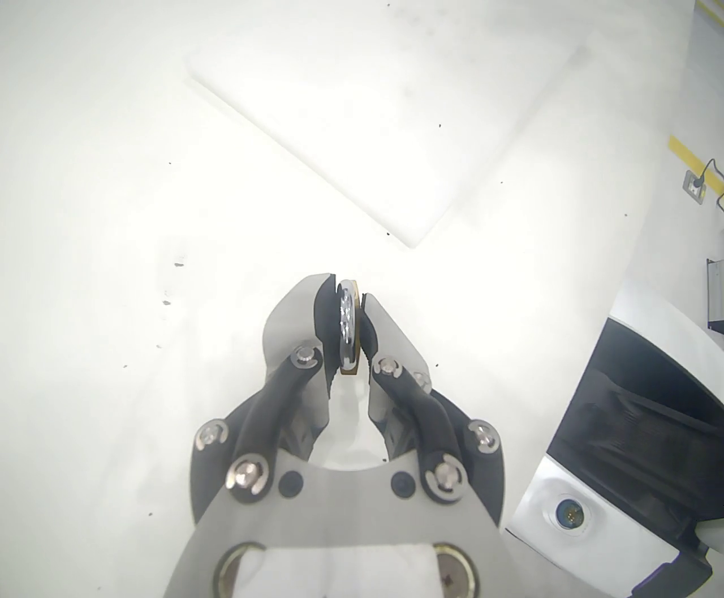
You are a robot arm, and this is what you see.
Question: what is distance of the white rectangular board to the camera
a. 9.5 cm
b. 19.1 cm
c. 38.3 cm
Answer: b

